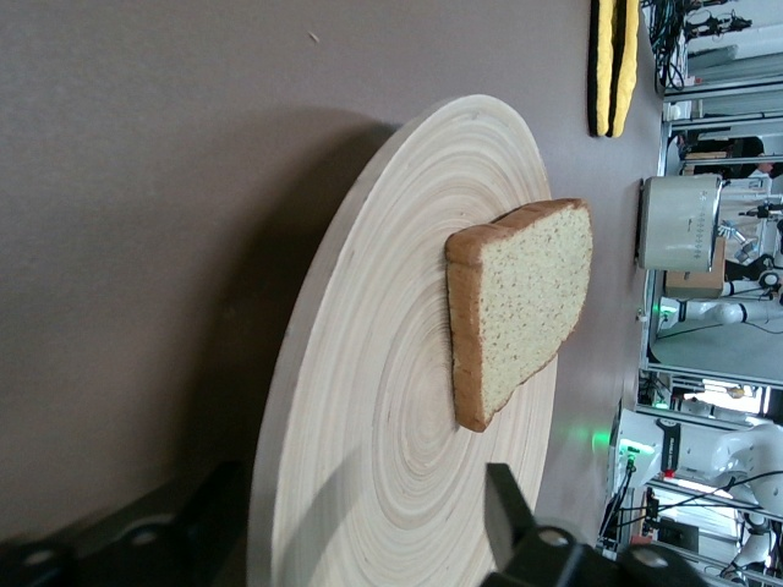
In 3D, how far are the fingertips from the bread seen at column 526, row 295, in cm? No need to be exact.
16
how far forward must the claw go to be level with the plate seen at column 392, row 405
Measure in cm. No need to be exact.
5
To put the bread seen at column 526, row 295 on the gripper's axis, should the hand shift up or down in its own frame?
up
